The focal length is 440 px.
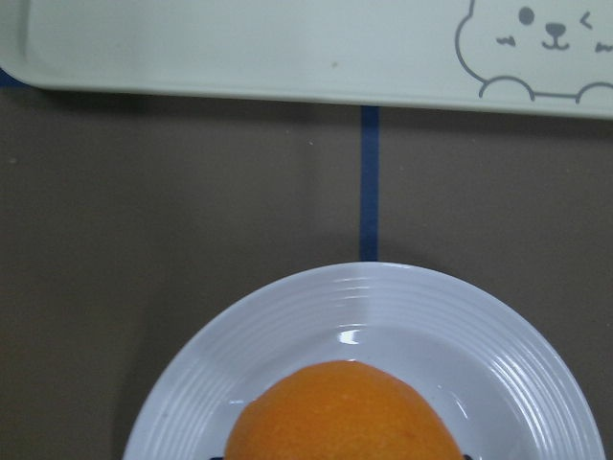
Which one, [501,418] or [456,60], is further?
[456,60]

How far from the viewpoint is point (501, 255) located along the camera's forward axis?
0.251m

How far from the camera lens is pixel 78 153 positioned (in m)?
0.247

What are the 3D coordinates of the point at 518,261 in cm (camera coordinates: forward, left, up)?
(25.1, -12.0, -1.7)

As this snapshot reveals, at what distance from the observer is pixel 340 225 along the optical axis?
248 millimetres

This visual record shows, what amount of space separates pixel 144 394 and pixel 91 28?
0.205m

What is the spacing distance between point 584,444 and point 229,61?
10.73 inches

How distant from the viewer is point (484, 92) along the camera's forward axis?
9.94 inches

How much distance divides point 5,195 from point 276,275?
0.156 m

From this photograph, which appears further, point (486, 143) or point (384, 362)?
point (486, 143)

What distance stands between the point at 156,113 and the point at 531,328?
23.0 centimetres

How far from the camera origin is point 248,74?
0.819 feet

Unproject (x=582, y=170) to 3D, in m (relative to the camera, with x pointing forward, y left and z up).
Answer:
(0.255, -0.159, 0.036)

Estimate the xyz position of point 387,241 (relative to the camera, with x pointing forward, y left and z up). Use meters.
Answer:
(0.249, -0.045, -0.005)

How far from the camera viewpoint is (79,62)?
248mm

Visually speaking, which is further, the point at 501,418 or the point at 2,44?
the point at 2,44

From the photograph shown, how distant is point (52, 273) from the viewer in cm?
24.3

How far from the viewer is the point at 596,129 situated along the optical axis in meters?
0.256

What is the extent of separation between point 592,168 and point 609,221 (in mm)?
32

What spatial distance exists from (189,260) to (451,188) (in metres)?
0.152

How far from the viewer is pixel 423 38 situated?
9.98 inches
